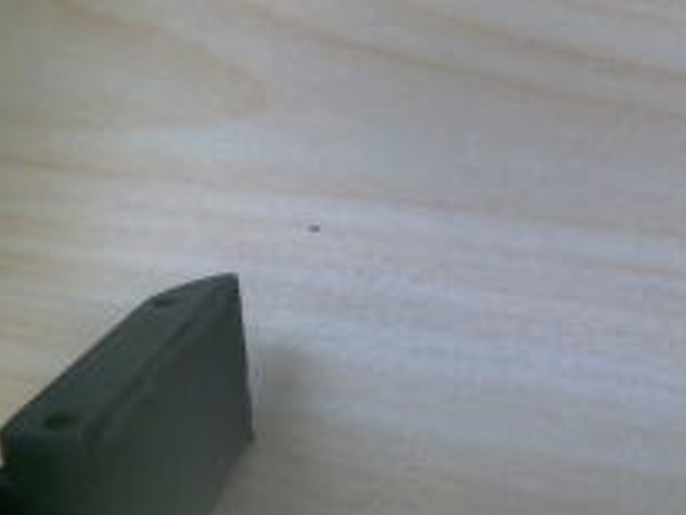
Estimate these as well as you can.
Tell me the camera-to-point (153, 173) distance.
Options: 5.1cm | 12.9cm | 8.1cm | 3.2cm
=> 12.9cm
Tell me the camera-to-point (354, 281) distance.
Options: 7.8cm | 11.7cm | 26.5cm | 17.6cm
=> 11.7cm
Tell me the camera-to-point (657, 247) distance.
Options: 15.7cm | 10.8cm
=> 10.8cm
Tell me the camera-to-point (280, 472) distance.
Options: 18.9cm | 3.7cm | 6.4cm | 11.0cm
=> 11.0cm
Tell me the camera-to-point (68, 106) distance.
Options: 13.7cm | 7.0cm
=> 13.7cm
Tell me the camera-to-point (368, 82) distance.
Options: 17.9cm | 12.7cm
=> 12.7cm
